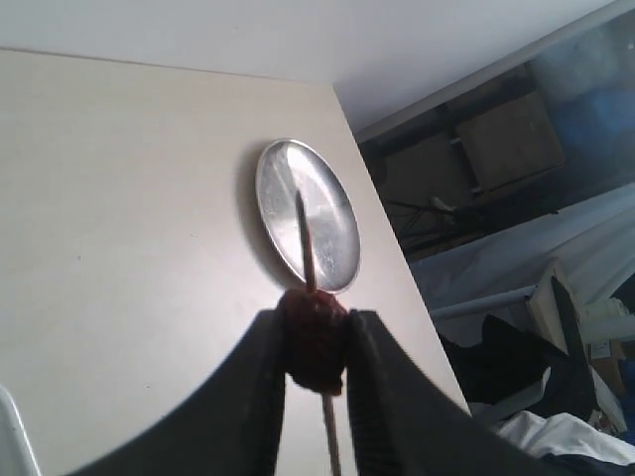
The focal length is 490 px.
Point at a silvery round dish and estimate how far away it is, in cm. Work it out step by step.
Location: (290, 166)
Edges: (272, 144), (344, 289)
Span in the image = √((344 - 272)² + (289 - 144)²) = 162 px
Actual span ≈ 19.9 cm
Distance = focal length · actual span / span in the image = 490 · 19.9 / 162 = 60.2 cm
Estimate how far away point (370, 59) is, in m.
0.799
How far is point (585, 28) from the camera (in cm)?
115.9
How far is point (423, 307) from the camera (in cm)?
79.5
